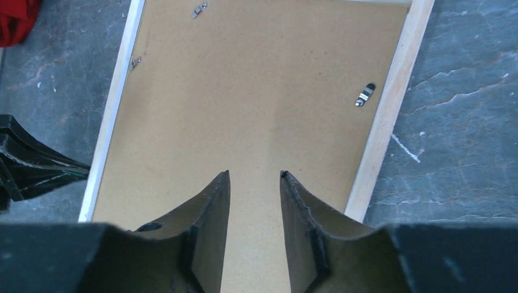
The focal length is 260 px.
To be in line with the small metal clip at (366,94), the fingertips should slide 0.099 m right.
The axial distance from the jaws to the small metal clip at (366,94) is 0.104 m.
